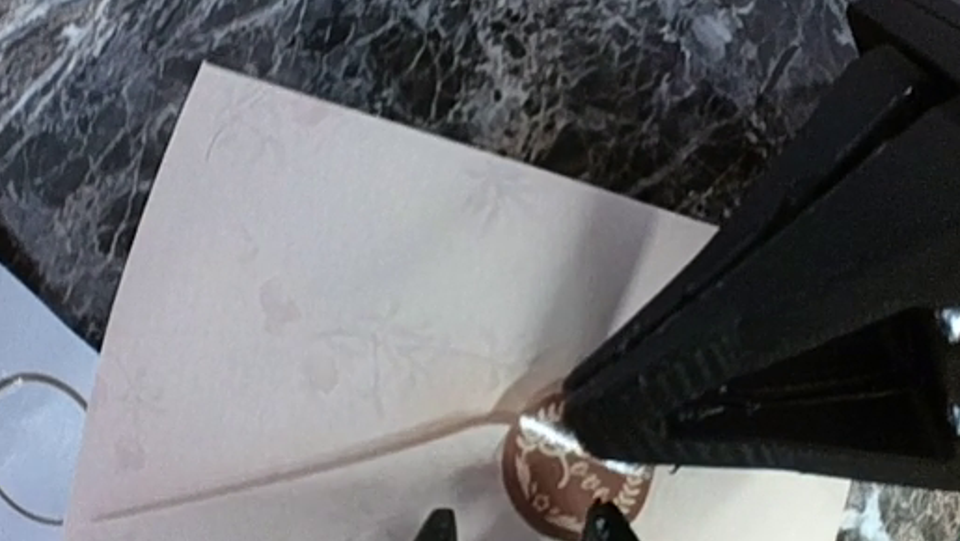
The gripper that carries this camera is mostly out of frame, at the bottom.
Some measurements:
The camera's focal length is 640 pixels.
fingertip-nearest of the small white card @ (10, 368), the round brown seal sticker = the round brown seal sticker
the envelope @ (353, 297) offset from fingertips along pointing direction = 3.7 cm
Vertical fingertip aim correction toward the envelope @ (353, 297) (wrist cam) = up
the envelope @ (353, 297) lateral position vs fingertips = 3.2 cm left
